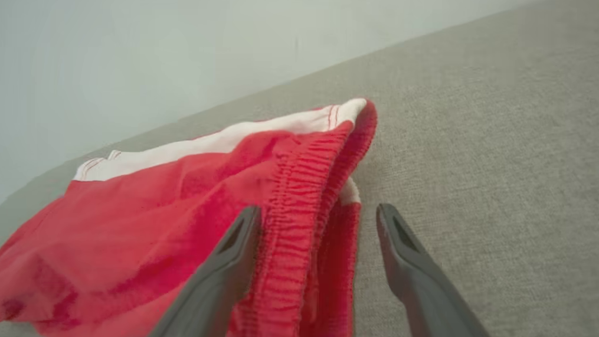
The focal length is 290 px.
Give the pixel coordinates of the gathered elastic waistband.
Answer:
(305, 196)

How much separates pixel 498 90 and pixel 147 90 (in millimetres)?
567

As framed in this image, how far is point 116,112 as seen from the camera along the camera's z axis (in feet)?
1.99

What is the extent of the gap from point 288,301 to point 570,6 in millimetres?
327

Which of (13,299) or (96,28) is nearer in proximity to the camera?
(13,299)

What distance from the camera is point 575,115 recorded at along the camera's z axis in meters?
0.14

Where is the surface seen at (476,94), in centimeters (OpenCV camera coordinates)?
(11.5, -4.8, 18.4)

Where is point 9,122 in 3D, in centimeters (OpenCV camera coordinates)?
(-59.3, -9.3, 64.2)

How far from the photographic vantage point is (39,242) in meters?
0.19

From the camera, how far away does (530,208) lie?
4.41 inches

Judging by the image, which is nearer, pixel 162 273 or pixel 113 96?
pixel 162 273

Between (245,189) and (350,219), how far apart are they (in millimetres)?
53

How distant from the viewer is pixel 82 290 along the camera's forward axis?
0.16 metres

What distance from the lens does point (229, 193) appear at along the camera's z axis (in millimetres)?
129

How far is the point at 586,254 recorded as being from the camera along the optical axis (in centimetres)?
9.1

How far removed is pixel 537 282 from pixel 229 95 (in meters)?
0.54

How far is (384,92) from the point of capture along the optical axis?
23.2cm

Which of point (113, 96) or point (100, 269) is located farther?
point (113, 96)
